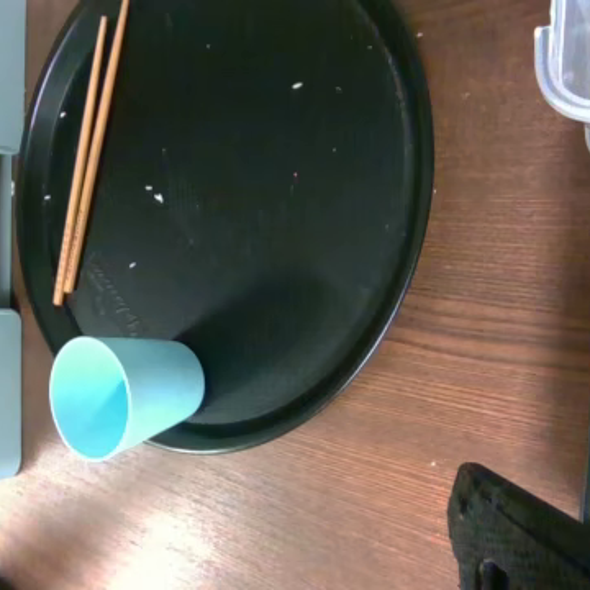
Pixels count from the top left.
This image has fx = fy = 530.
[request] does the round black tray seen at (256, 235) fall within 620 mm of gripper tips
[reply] Yes.
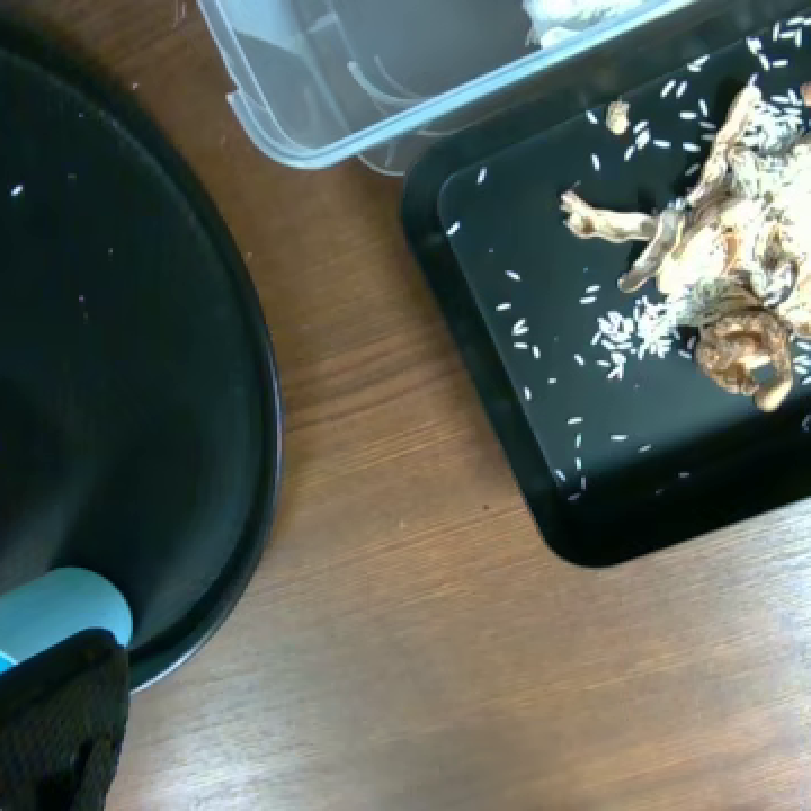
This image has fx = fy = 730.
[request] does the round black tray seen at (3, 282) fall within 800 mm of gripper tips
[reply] Yes.
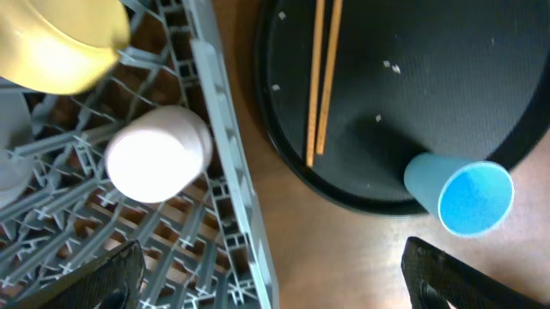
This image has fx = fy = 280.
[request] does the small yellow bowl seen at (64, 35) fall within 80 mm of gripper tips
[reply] No.
